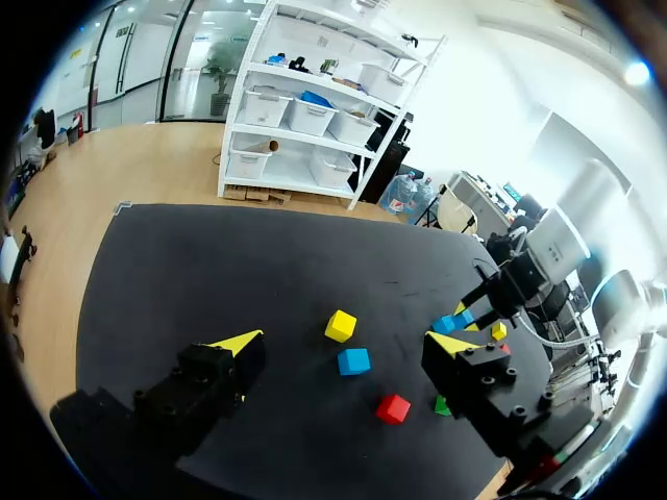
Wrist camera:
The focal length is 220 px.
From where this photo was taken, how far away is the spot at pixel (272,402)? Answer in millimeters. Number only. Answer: 201
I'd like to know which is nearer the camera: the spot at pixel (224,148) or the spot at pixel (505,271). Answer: spot at pixel (505,271)
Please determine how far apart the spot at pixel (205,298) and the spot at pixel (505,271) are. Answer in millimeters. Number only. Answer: 428
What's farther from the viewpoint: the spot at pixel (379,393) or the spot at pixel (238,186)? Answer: spot at pixel (238,186)
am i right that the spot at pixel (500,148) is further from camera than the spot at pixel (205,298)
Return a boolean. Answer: True
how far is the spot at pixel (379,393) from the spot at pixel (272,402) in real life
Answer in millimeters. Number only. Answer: 146
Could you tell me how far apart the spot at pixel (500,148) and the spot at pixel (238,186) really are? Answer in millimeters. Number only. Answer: 3595
